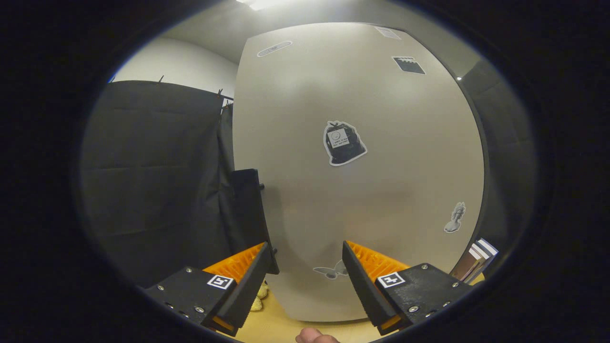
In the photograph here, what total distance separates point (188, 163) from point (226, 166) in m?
0.268

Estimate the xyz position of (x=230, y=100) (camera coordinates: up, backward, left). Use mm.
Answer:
(757, -1060, 678)

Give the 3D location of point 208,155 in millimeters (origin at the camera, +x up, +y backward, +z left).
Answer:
(168, -866, 669)

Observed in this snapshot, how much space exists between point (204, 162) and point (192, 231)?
501 mm

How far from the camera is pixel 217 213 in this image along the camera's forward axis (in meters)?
0.852

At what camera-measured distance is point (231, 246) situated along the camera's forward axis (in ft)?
2.810

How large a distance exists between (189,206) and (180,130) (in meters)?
0.544

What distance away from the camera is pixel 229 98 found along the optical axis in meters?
1.055

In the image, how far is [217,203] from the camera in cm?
86.5

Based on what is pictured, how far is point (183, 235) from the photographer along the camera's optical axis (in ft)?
2.045

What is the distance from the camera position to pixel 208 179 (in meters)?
0.847

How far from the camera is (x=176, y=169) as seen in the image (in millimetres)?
670

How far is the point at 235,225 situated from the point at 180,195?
0.415m

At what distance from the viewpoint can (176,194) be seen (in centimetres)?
64.8
